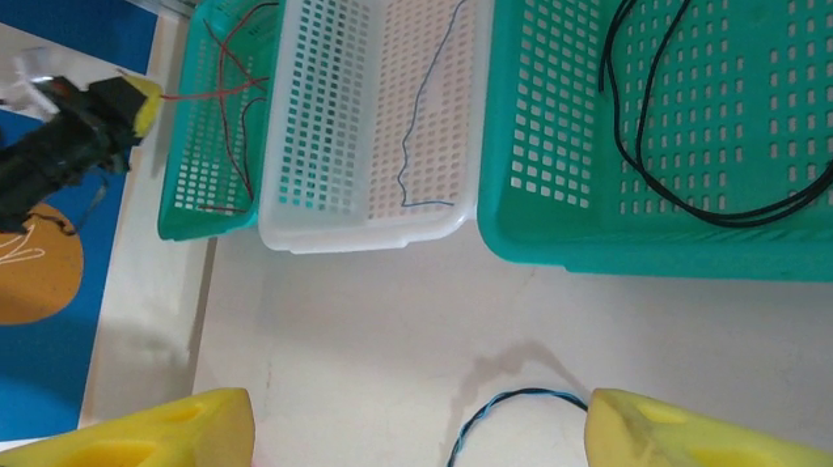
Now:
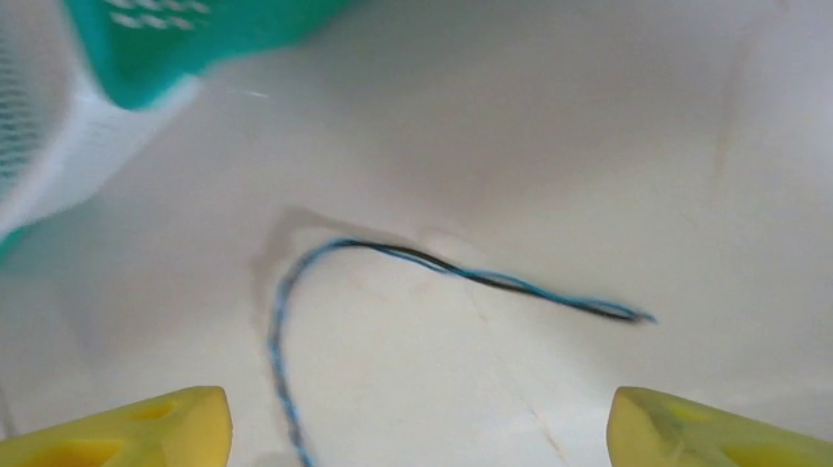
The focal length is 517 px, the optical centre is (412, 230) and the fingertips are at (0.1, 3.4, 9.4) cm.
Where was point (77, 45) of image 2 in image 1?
[476, 188]
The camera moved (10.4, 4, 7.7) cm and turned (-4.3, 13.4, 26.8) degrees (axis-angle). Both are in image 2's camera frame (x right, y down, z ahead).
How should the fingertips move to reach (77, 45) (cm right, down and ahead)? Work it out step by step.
Match in image 1: (476, 188)
Lens distortion: small
Without the rotation = (476, 188) rotated by (4.3, -13.4, -26.8) degrees = (324, 153)
Disparity in x = 324 − 77 = 247 px
Pixels from centre = 324 − 412 = -88 px
Depth = (focal length × move right − pixels from centre × move ahead) / disparity = (517 × 10.4 − (-88) × 7.7) / 247 = (5376.8 − (-677.6)) / 247 = 6054.4 / 247 = 24.5 cm
Right of the camera ≈ -16.1 cm
Down from the camera ≈ -8.9 cm
From the fingertips = (right, down, depth) − fingertips = (-16.1, -8.9, 24.5) − (0.1, 3.4, 9.4) = (-16.2, -12.3, 15.1) cm
If I closed now, would that point be between the fingertips? no
